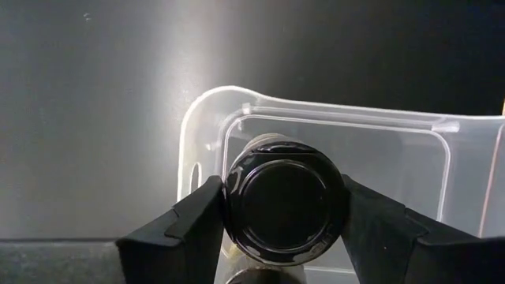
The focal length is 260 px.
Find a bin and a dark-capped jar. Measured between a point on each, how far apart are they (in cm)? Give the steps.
Bin: at (461, 185), depth ≈ 20.5 cm
Dark-capped jar: at (284, 204), depth ≈ 9.1 cm
Offset across the image ≈ 15.8 cm
Depth offset = 20.5 − 9.1 = 11.4 cm
Straight-line distance = √(offset across the image² + depth offset²) = √(15.8² + 11.4²) = 19.5 cm
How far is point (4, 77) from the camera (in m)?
0.201
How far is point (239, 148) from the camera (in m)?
0.202
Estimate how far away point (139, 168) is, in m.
0.208
